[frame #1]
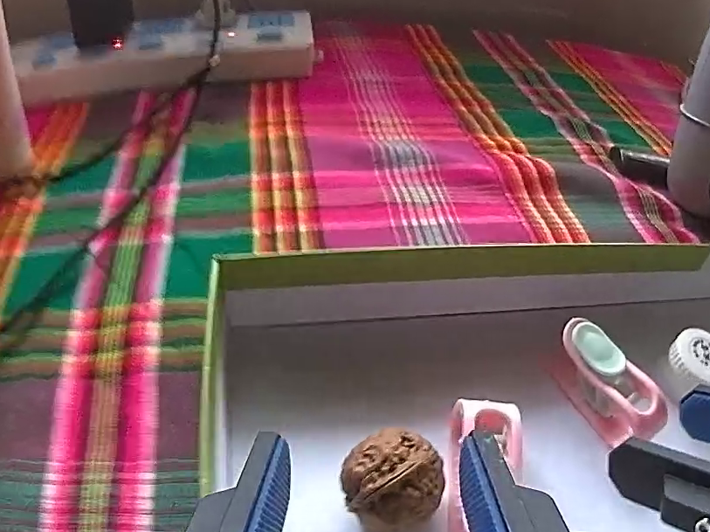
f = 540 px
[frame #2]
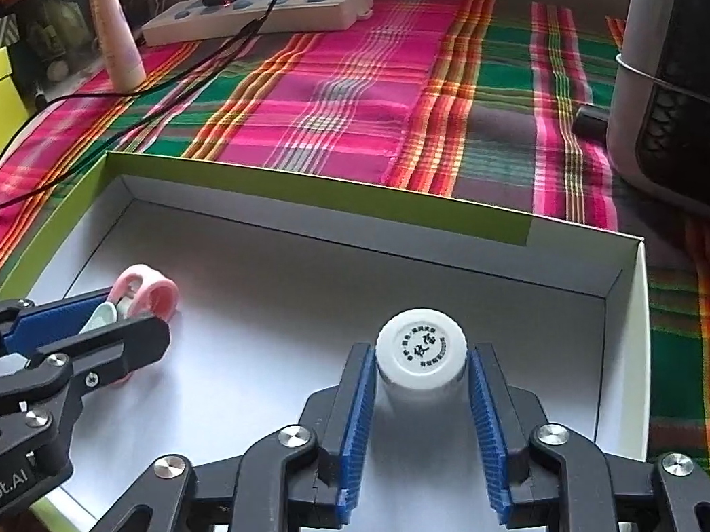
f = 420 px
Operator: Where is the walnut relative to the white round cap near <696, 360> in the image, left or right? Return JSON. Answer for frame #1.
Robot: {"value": "left"}
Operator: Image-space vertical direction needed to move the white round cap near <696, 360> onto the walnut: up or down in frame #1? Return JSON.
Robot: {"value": "down"}
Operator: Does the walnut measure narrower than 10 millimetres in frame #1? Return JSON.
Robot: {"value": false}
